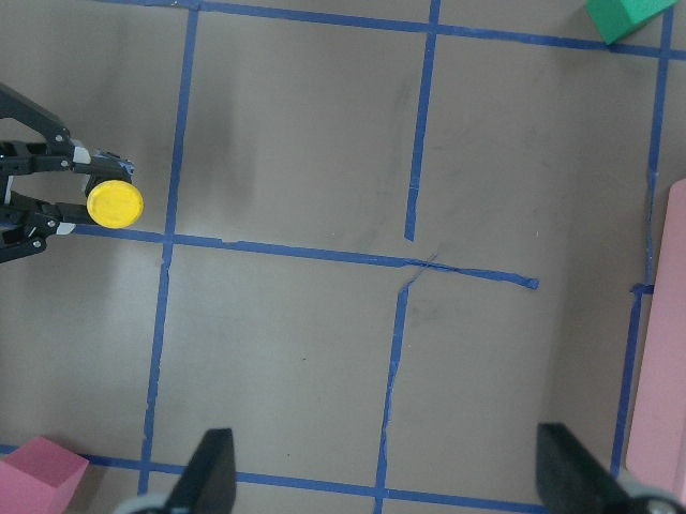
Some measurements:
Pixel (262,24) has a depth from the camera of 50 centimetres.
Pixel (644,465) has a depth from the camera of 47 centimetres.
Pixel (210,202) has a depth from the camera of 51 centimetres.
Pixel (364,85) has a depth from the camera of 50 centimetres.
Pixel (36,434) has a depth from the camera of 51 centimetres.
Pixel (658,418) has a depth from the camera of 46 centimetres.
